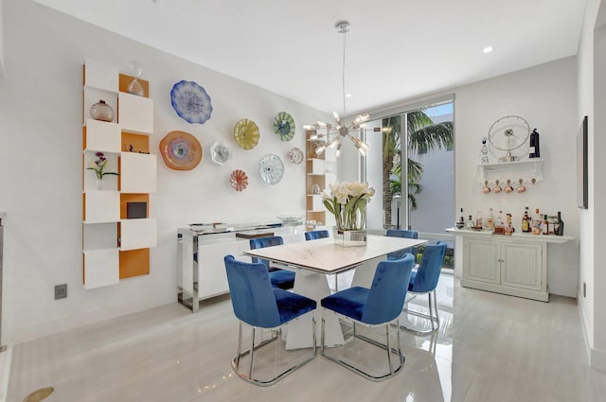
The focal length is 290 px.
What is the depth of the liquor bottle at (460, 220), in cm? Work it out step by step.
Endpoints: (460, 207), (461, 228)
Real size ≈ 30.8 cm
Size in pixels = sqrt((461 - 460)^2 + (228 - 207)^2) = 21 px
Distance = focal length * real size / size in pixels = 290 * 30.8 / 21 = 425.3 cm
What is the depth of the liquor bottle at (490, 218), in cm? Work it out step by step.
Endpoints: (490, 207), (490, 229)
Real size ≈ 30.7 cm
Size in pixels = 229 - 207 = 22 px
Distance = focal length * real size / size in pixels = 290 * 30.7 / 22 = 404.7 cm
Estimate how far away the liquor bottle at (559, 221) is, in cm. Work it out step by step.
Endpoints: (560, 211), (558, 235)
Real size ≈ 29.2 cm
Size in pixels = sqrt((560 - 558)^2 + (235 - 211)^2) = 24 px
Distance = focal length * real size / size in pixels = 290 * 29.2 / 24 = 352.8 cm
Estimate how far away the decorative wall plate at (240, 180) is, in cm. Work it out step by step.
Endpoints: (239, 169), (239, 191)
Real size ≈ 31.7 cm
Size in pixels = 191 - 169 = 22 px
Distance = focal length * real size / size in pixels = 290 * 31.7 / 22 = 417.9 cm
